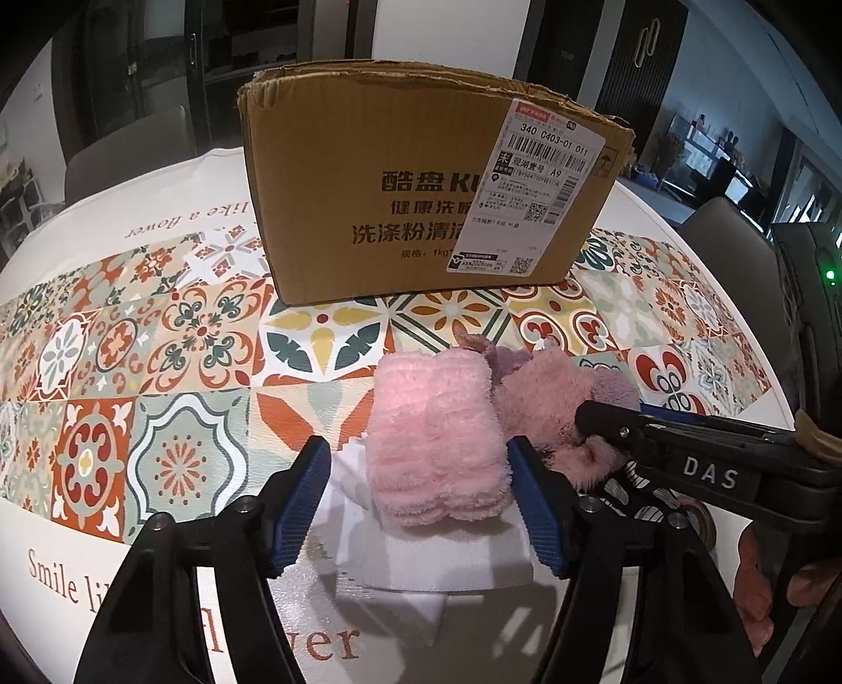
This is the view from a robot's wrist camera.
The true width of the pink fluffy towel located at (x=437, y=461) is 5.0 cm.
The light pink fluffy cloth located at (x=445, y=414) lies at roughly 11.1 cm from the camera.
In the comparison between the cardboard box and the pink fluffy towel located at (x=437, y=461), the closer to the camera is the pink fluffy towel.
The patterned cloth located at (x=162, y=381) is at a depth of 16.5 cm.
